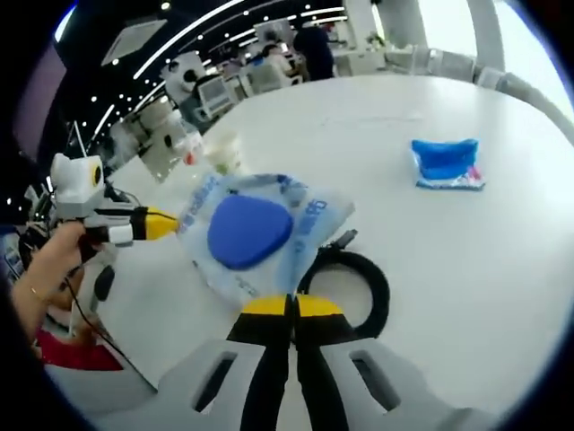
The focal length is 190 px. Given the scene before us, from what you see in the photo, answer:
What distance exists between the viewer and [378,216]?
212 mm

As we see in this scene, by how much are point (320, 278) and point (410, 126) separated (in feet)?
1.195

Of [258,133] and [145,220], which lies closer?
[145,220]

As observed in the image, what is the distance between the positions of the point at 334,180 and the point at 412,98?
0.456 meters

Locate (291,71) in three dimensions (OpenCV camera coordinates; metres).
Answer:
(-0.001, -1.868, 2.036)

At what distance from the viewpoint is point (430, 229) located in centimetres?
17.7

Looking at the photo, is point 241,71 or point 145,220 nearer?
point 145,220

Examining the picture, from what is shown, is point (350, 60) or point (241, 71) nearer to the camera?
point (350, 60)

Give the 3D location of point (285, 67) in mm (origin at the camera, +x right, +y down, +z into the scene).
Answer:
(-71, -1862, 1950)

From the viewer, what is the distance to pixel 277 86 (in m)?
2.044

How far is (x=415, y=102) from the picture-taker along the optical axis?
1.298ft

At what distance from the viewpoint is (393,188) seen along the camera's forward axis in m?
0.233

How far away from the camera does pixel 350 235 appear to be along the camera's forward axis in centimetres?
18.5

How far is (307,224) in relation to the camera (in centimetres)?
13.8

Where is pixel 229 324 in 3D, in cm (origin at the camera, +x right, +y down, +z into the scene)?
(-6.8, 12.4, 17.5)

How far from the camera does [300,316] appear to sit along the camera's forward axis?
0.270 ft

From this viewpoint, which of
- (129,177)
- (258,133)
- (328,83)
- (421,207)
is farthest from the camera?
(129,177)

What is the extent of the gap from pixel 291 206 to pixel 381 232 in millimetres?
114

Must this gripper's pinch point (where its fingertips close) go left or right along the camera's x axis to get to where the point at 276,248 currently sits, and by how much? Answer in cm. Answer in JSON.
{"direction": "left", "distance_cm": 2.2}

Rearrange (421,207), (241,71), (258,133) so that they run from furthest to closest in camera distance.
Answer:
(241,71), (258,133), (421,207)

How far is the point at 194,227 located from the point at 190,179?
0.288 meters

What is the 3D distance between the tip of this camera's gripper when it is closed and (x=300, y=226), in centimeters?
4.7

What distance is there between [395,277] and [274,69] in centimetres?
250.8

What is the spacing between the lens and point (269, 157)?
37.5cm

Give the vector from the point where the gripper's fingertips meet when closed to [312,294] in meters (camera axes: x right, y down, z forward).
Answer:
(0.010, 0.027, 0.049)

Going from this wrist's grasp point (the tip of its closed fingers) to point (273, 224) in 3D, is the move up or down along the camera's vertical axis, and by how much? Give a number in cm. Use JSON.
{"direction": "up", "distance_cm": 4.5}

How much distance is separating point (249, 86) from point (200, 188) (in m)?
3.536
